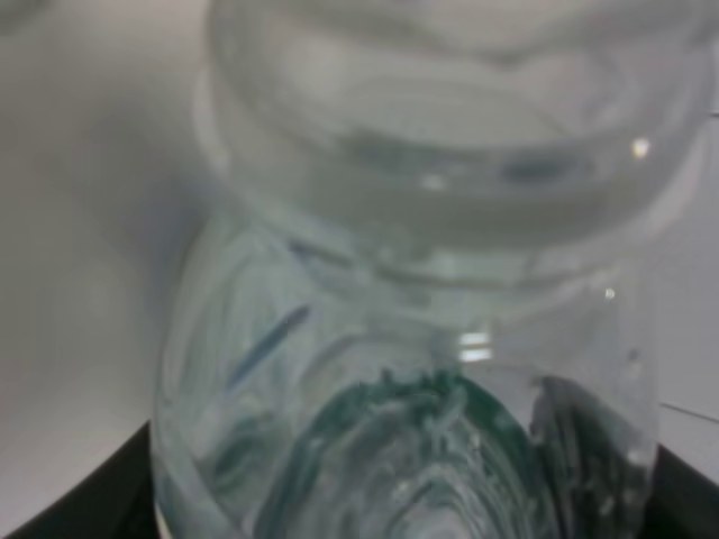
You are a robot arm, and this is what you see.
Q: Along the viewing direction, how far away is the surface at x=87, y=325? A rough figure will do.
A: 249 millimetres
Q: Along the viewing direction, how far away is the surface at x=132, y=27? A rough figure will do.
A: 235 millimetres
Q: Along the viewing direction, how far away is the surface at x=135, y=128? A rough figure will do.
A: 249 millimetres
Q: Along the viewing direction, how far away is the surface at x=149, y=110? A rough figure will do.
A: 253 millimetres
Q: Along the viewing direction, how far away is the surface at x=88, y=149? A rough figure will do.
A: 234 millimetres
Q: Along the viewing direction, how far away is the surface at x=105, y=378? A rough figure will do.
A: 260 millimetres
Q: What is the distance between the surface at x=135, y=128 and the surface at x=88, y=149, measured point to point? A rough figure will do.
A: 21 millimetres
